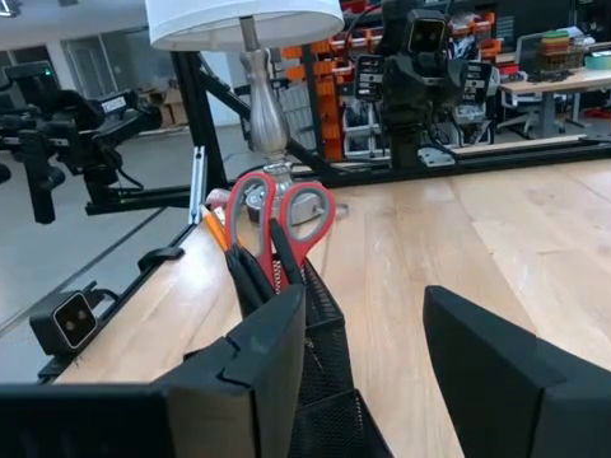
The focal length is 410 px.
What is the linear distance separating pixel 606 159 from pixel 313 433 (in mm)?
700

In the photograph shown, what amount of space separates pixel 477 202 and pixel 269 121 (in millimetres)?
323

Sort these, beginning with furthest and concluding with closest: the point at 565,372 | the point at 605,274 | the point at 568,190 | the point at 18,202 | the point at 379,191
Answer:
the point at 18,202
the point at 379,191
the point at 568,190
the point at 605,274
the point at 565,372

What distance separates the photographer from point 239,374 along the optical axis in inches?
2.41

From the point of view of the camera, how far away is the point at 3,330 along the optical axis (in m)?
2.183

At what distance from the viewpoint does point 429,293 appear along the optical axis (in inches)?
3.97

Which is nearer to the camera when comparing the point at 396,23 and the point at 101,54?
the point at 396,23

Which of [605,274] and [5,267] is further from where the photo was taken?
[5,267]

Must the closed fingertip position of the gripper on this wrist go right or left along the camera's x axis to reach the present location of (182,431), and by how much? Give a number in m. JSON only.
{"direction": "left", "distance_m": 0.027}

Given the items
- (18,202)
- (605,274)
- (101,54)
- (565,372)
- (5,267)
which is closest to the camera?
(565,372)

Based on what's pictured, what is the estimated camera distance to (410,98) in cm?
52.6

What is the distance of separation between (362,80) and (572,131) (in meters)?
3.300

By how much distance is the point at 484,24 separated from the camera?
1.937m

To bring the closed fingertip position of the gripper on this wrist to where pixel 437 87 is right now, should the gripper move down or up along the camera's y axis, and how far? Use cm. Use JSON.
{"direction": "up", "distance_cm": 20.2}

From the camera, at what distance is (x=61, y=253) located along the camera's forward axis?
3.066 meters

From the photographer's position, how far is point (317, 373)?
8.68 inches

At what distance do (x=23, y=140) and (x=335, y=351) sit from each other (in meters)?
0.574

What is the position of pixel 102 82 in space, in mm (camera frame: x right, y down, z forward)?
(-2459, -1785, 5104)

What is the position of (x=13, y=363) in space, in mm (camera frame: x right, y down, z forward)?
(-1332, 614, 1927)

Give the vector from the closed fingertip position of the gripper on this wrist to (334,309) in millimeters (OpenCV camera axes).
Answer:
(1, 26, 120)

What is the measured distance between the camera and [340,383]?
22.6cm

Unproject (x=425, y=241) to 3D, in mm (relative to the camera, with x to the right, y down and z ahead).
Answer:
(149, 15, 505)

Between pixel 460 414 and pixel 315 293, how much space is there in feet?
0.531

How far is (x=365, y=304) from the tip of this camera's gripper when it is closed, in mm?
300

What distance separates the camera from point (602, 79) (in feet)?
6.547

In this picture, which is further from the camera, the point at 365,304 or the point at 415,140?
the point at 415,140

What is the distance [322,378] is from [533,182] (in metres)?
0.550
